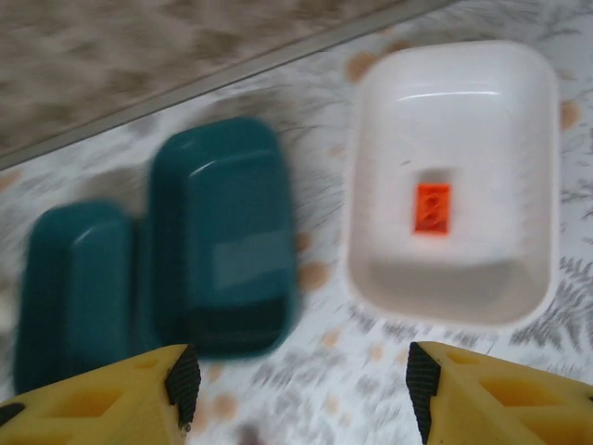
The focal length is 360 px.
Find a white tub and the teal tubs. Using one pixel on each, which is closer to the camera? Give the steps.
White tub: at (453, 177), depth ≈ 35.6 cm
Teal tubs: at (222, 231), depth ≈ 43.0 cm
Comparison: 35.6 < 43.0
Closer to the camera: white tub
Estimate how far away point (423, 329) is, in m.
0.342
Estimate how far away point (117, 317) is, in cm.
45.5
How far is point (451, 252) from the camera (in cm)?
34.3
